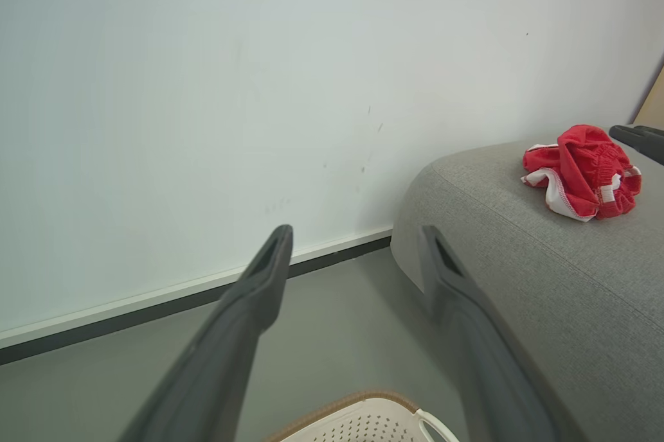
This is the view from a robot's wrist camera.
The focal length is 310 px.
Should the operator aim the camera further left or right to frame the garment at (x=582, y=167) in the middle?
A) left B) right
B) right

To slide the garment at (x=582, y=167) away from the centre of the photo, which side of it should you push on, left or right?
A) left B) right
A) left

